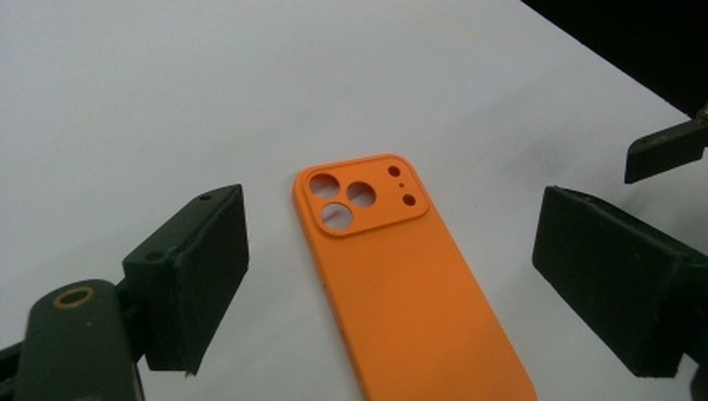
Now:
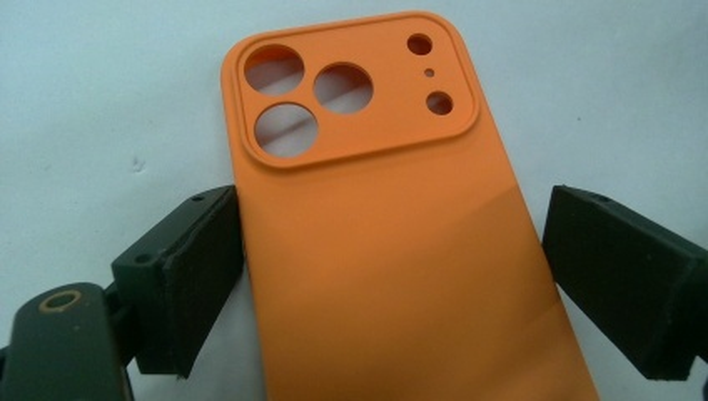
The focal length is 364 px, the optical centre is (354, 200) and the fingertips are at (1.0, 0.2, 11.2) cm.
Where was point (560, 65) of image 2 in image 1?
[461, 179]
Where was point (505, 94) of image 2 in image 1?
[436, 194]
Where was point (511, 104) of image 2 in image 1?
[440, 199]
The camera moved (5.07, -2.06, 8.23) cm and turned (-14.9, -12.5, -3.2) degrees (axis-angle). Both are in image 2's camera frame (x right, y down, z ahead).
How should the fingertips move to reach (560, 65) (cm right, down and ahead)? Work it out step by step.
Match in image 1: (461, 179)
Lens distortion: small
Without the rotation = (461, 179) rotated by (14.9, 12.5, 3.2) degrees = (568, 82)
Parallax in y = 82 - 65 = 17 px
Pixels from centre = 82 - 200 = -118 px
Depth = (focal length * move down - pixels from centre * move ahead) / parallax = (364 * (-2.06) - (-118) * 8.23) / 17 = (-749.84 - (-971.14)) / 17 = 221.3 / 17 = 13.0 cm
Right of the camera = (x - centre x) * depth / focal length = (560 - 354) * 13.0 / 364 = 7.4 cm
Down from the camera = (y - centre y) * depth / focal length = (65 - 200) * 13.0 / 364 = -4.8 cm
From the fingertips = (right, down, depth) - fingertips = (7.4, -4.8, 13.0) - (1.0, 0.2, 11.2) = (6.4, -5.0, 1.8) cm
Between the fingers? no
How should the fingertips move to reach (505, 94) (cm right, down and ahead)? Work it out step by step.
Match in image 1: (436, 194)
Lens distortion: small
Without the rotation = (436, 194) rotated by (14.9, 12.5, 3.2) degrees = (534, 100)
Parallax in x = 534 - 505 = 29 px
Pixels from centre = 534 - 354 = 180 px
Depth = (focal length * move right - pixels from centre * move ahead) / parallax = (364 * 5.07 - 180 * 8.23) / 29 = (1845.48 - 1481.4) / 29 = 364.08 / 29 = 12.6 cm
Right of the camera = (x - centre x) * depth / focal length = (505 - 354) * 12.6 / 364 = 5.2 cm
Down from the camera = (y - centre y) * depth / focal length = (94 - 200) * 12.6 / 364 = -3.7 cm
From the fingertips = (right, down, depth) - fingertips = (5.2, -3.7, 12.6) - (1.0, 0.2, 11.2) = (4.2, -3.9, 1.4) cm
Between the fingers? no
